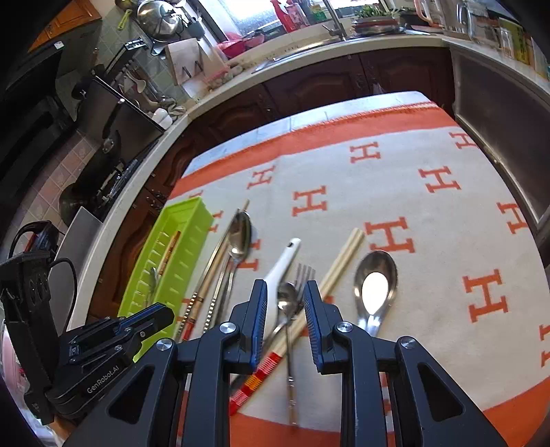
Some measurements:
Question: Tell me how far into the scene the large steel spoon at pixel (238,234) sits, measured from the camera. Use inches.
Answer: approx. 10.4 in

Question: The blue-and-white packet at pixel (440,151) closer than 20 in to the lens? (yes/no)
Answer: blue-and-white packet not found

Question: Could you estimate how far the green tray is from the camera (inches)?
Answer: approx. 11.6 in

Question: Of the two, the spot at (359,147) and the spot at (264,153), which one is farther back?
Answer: the spot at (264,153)

